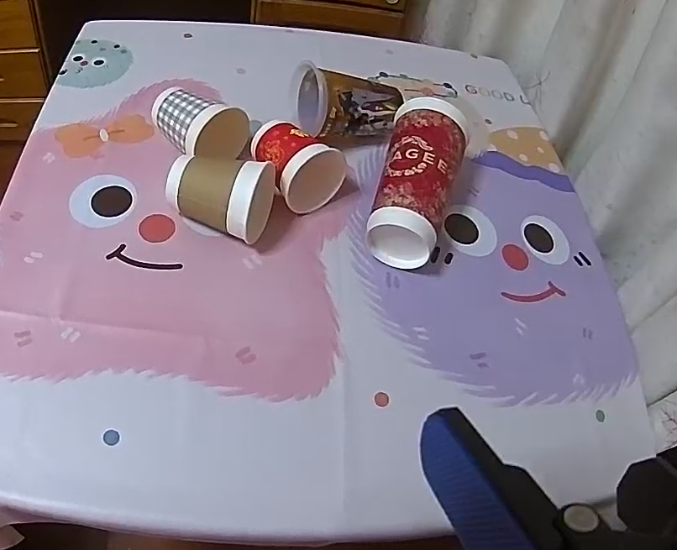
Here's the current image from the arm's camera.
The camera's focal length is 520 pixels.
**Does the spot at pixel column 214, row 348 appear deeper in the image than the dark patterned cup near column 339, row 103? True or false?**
False

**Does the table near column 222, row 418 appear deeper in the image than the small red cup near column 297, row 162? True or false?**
False

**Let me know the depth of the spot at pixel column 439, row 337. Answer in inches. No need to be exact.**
19 inches

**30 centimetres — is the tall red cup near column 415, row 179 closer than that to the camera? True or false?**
False

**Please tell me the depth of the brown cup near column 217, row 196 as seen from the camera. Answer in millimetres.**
456 millimetres

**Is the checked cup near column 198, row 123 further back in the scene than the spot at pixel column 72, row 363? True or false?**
True

